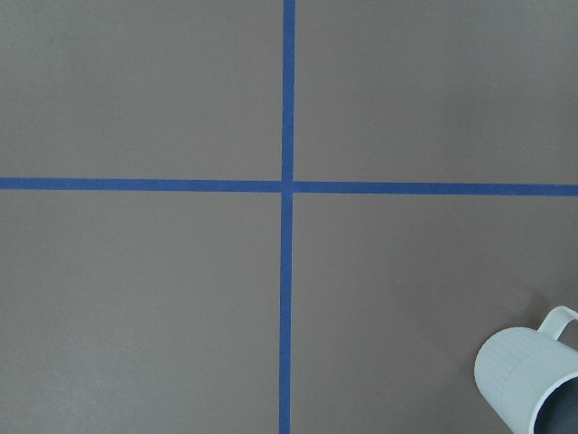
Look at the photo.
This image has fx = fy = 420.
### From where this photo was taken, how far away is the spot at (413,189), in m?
0.364m

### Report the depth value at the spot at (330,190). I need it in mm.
364mm

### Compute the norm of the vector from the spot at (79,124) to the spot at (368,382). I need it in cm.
33.8cm

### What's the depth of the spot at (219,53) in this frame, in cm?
35.5cm

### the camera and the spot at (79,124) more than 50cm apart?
no

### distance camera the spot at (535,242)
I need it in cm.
36.7cm

